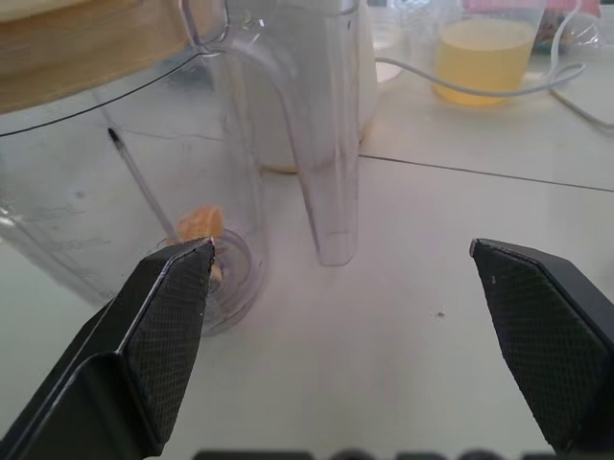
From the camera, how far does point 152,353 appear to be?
0.063 metres

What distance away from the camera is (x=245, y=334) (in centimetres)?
22.5

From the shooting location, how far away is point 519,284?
7.9cm

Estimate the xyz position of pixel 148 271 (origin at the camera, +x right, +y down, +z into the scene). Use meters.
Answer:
(-0.029, 0.008, 0.073)

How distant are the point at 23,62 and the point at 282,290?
0.186m

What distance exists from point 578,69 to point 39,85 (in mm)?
445

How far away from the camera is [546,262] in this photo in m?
0.075

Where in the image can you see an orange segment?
(197, 225)

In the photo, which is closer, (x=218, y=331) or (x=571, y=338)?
(x=571, y=338)

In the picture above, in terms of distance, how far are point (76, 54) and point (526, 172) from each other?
30.6 centimetres

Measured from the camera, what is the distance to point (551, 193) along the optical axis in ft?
0.897

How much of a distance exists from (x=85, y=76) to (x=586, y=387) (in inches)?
4.53

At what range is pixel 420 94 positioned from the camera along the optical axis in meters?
0.386

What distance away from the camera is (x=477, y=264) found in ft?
0.324

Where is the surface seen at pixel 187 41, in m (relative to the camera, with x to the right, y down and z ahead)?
(-0.030, -0.050, 0.100)

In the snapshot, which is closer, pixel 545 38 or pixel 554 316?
pixel 554 316

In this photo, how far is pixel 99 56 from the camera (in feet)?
0.278

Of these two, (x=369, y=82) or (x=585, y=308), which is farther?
(x=369, y=82)
